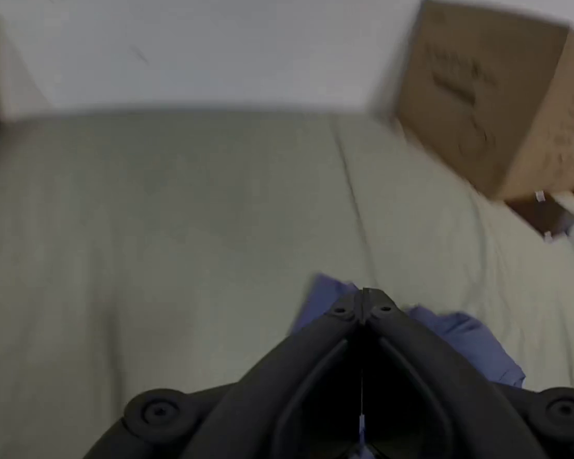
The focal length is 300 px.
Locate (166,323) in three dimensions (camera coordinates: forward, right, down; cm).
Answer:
(35.0, -15.3, 12.0)

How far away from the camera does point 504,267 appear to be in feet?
1.467

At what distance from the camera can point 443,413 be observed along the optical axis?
0.049 metres

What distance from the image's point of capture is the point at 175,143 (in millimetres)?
677

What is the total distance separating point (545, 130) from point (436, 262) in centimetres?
44.1

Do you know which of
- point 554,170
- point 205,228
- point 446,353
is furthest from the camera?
point 554,170

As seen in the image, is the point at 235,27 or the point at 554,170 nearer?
the point at 554,170

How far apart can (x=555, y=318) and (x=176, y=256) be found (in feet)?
2.063

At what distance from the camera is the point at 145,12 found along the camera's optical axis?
2.158ft

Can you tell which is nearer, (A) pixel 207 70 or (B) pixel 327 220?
(B) pixel 327 220

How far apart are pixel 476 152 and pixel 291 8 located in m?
0.699

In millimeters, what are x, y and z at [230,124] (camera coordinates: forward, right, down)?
(781, -166, -282)

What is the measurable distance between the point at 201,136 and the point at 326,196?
1.208ft

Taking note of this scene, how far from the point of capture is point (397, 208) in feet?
1.844

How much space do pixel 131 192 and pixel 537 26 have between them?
0.930 m

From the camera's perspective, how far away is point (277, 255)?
452 mm

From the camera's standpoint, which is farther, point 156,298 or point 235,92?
point 235,92

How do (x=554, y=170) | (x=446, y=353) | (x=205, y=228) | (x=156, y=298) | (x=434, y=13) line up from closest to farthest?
1. (x=446, y=353)
2. (x=156, y=298)
3. (x=205, y=228)
4. (x=554, y=170)
5. (x=434, y=13)

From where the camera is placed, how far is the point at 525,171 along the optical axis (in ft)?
1.818

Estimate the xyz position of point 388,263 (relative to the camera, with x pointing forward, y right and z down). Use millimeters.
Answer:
(452, 158, 58)

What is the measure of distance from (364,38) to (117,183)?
85.4cm

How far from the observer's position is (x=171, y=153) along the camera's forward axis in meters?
0.641

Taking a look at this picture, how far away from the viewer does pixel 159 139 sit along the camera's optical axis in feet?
2.237
